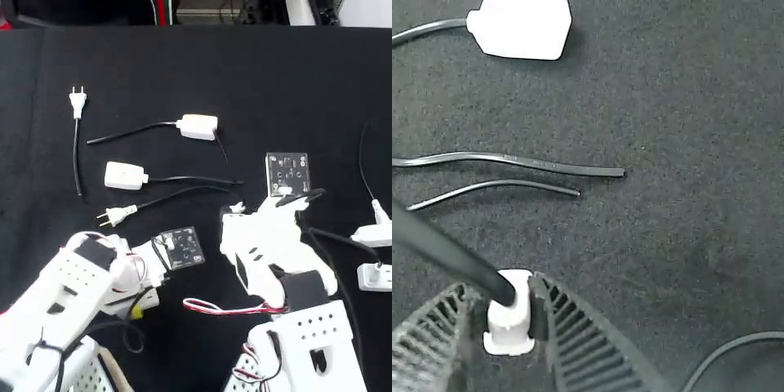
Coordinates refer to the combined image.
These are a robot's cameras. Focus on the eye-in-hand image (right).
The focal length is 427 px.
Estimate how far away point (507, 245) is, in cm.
21.1
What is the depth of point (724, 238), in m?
0.194
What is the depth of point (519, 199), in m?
0.216
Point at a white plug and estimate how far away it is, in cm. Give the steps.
Location: (510, 332)
Opposite edges: (487, 312), (529, 312)
Size in pixels = 529 − 487 = 42 px
Actual size ≈ 1.2 cm
Distance = focal length × actual size ÷ size in pixels = 427 × 1.2 ÷ 42 = 12.2 cm
